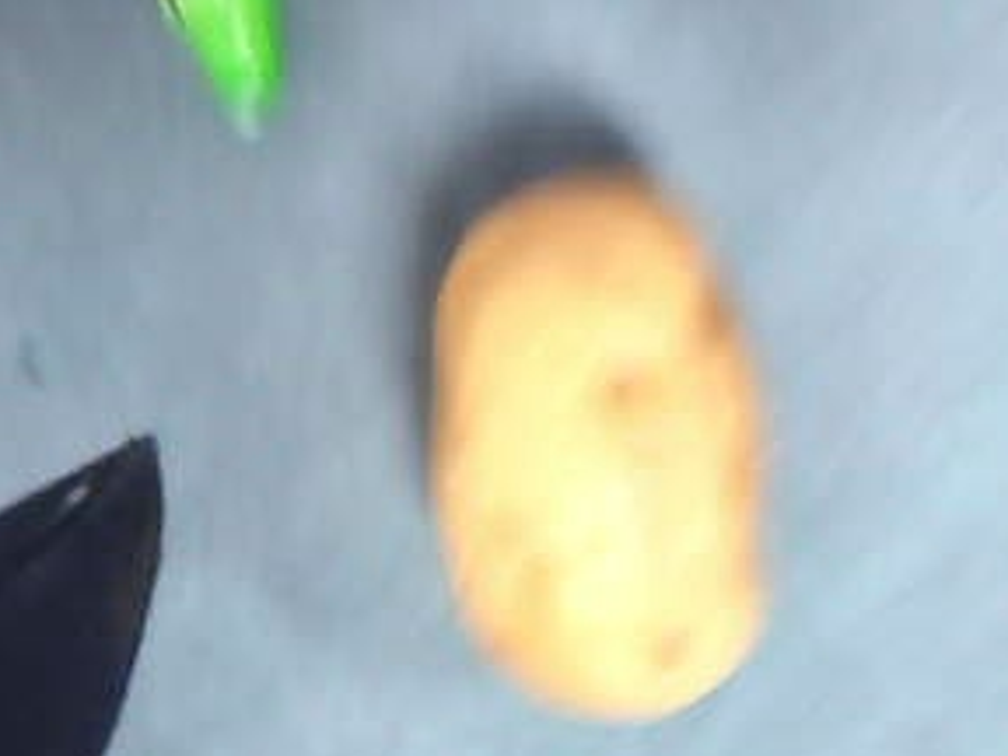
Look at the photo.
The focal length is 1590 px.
How long is the potato at (596, 460) at its longest point?
About 9cm, I think.
how wide the potato at (596, 460) is?
Probably around 5cm.
